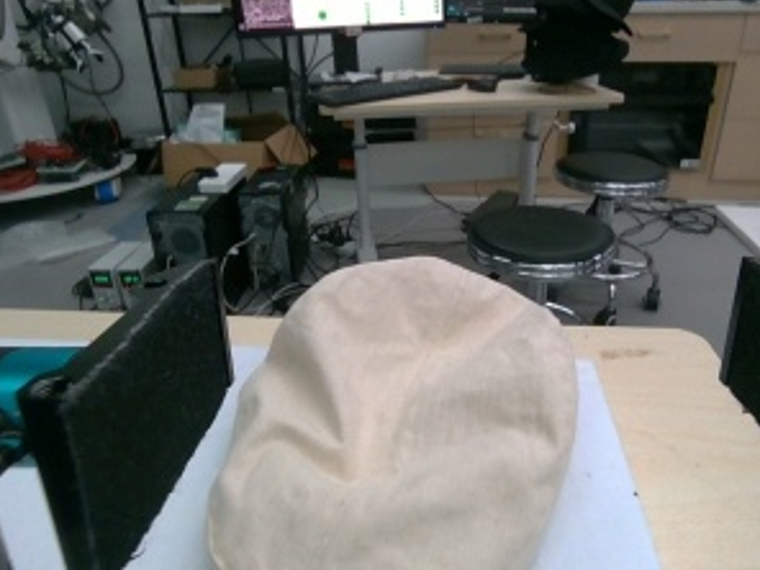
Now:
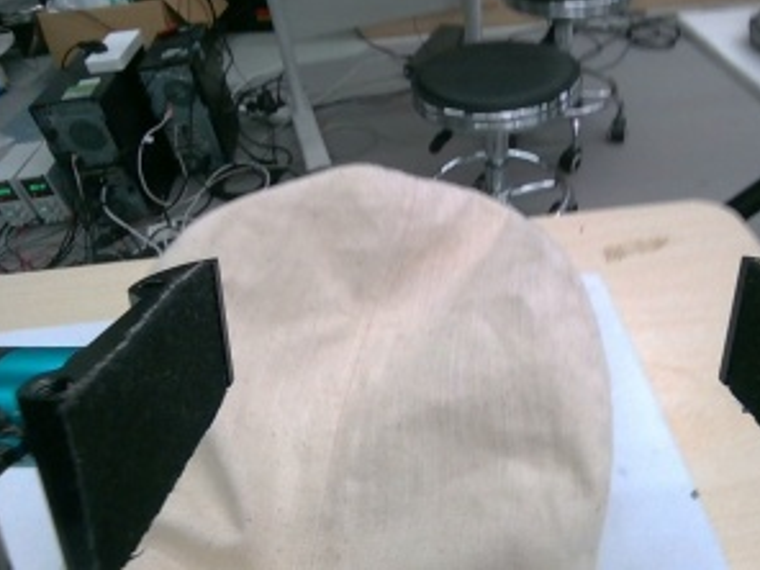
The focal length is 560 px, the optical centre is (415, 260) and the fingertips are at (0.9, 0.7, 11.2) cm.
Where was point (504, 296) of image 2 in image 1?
[517, 339]
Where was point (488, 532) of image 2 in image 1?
[490, 457]
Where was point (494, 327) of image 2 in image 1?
[509, 354]
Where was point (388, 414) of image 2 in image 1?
[436, 398]
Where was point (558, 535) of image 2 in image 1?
[533, 463]
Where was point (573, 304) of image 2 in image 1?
[559, 347]
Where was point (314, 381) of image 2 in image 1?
[389, 379]
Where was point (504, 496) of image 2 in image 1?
[503, 443]
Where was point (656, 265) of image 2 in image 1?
[638, 366]
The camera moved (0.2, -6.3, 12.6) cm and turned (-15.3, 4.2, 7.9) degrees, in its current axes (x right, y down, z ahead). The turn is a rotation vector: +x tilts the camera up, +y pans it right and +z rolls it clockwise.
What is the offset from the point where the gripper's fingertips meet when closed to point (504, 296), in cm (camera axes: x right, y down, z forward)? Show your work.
Match in image 1: (517, 339)
Lens distortion: small
Without the rotation = (517, 339) rotated by (15.3, -4.2, -7.9) degrees = (475, 177)
Disparity in y = 177 - 296 = -119 px
Pixels from centre = 177 - 260 = -83 px
Depth = (focal length * move down - pixels from centre * move ahead) / disparity = (560 * (-6.3) - (-83) * 12.6) / (-119) = (-3528 - (-1045.8)) / (-119) = -2482.2 / (-119) = 20.9 cm
Right of the camera = (x - centre x) * depth / focal length = (504 - 415) * 20.9 / 560 = 3.3 cm
Down from the camera = (y - centre y) * depth / focal length = (296 - 260) * 20.9 / 560 = 1.3 cm
From the fingertips = (right, down, depth) - fingertips = (3.3, 1.3, 20.9) - (0.9, 0.7, 11.2) = (2.4, 0.6, 9.7) cm
If I closed now, would that point be between the fingertips? no
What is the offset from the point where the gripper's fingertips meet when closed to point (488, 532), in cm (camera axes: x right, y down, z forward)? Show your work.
Match in image 1: (490, 457)
Lens distortion: small
Without the rotation = (490, 457) rotated by (15.3, -4.2, -7.9) degrees = (460, 291)
Disparity in y = 291 - 532 = -241 px
Pixels from centre = 291 - 260 = 31 px
Depth = (focal length * move down - pixels from centre * move ahead) / disparity = (560 * (-6.3) - 31 * 12.6) / (-241) = (-3528 - 390.6) / (-241) = -3918.6 / (-241) = 16.3 cm
Right of the camera = (x - centre x) * depth / focal length = (488 - 415) * 16.3 / 560 = 2.1 cm
Down from the camera = (y - centre y) * depth / focal length = (532 - 260) * 16.3 / 560 = 7.9 cm
From the fingertips = (right, down, depth) - fingertips = (2.1, 7.9, 16.3) - (0.9, 0.7, 11.2) = (1.2, 7.2, 5.1) cm
If I closed now, would that point be between the fingertips? no
